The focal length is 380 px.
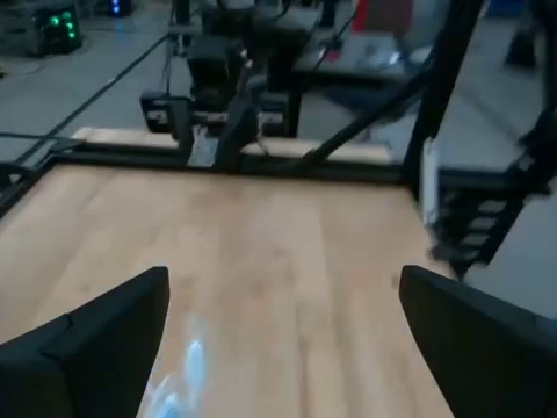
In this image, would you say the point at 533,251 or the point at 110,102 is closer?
the point at 533,251

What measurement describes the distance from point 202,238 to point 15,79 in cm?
388.5

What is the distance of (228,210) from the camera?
65.8cm

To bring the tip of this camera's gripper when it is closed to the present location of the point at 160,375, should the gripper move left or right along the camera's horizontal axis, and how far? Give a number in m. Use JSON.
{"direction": "left", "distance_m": 0.131}

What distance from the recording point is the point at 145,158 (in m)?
0.75

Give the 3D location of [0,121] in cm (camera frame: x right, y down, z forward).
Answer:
(-210.9, -66.7, 267.2)

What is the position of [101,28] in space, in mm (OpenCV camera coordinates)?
(-2442, -2491, 4989)

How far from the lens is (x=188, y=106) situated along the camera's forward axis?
1.446 ft

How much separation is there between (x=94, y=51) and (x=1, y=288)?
4.66 meters

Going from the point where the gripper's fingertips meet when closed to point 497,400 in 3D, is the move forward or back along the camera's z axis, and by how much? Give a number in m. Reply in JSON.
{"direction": "back", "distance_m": 0.035}

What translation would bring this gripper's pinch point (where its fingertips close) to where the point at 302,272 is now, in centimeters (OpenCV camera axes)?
(3.2, 7.2, 44.2)

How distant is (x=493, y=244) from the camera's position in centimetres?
81.3

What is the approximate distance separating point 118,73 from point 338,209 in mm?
3613

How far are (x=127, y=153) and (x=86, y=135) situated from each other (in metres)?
0.15

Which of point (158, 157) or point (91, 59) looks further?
point (91, 59)

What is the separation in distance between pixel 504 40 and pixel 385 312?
629.2 cm

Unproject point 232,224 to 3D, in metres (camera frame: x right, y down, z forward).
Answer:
(-0.078, 0.026, 0.628)

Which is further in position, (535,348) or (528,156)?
(528,156)

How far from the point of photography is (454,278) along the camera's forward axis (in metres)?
0.58

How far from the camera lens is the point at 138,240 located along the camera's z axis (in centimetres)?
57.2

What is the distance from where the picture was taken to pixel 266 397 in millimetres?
396

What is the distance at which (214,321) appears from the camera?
466mm

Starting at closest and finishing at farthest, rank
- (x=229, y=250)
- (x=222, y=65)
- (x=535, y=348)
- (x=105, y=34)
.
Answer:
(x=535, y=348), (x=222, y=65), (x=229, y=250), (x=105, y=34)

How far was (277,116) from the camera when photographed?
1.493 feet

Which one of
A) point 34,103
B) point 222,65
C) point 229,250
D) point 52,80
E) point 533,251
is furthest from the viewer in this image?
point 52,80

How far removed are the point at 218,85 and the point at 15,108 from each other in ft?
10.64

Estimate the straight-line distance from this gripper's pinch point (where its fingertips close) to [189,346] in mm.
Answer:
369
